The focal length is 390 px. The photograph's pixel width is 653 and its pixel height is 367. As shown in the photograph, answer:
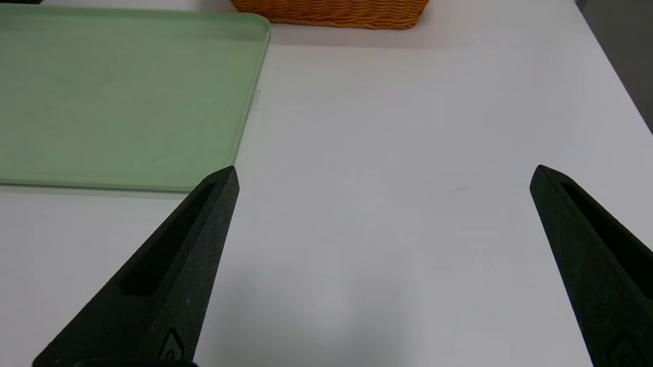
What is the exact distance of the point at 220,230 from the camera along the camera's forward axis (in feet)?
0.35

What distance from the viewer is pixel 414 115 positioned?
383 millimetres

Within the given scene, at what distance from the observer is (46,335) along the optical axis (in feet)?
0.86

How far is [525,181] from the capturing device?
32.8 cm

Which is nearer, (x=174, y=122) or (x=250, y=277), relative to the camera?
(x=250, y=277)

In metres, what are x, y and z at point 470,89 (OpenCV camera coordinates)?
(0.155, -0.101, 0.406)

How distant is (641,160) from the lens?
0.34 m

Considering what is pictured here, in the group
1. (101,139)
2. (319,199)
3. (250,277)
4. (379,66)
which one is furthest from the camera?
(379,66)

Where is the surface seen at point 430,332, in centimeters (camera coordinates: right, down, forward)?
(7.0, 10.0, 25.2)

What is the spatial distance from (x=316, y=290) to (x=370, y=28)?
0.34 metres

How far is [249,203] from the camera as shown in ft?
1.06

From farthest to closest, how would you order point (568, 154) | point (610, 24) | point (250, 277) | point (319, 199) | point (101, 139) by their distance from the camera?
point (610, 24) → point (101, 139) → point (568, 154) → point (319, 199) → point (250, 277)

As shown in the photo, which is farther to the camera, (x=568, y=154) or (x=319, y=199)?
(x=568, y=154)

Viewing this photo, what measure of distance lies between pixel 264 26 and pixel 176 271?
1.485 ft

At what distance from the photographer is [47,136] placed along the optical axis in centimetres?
37.5

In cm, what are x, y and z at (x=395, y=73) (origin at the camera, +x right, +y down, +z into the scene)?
(7.6, -12.1, 42.4)

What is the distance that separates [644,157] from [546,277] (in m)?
0.18

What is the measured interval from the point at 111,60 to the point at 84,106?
0.08m

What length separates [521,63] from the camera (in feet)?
1.42

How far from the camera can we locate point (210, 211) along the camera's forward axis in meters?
0.10

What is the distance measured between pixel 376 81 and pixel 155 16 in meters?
0.29

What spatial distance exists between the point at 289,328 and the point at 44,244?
203mm

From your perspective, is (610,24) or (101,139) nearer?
(101,139)
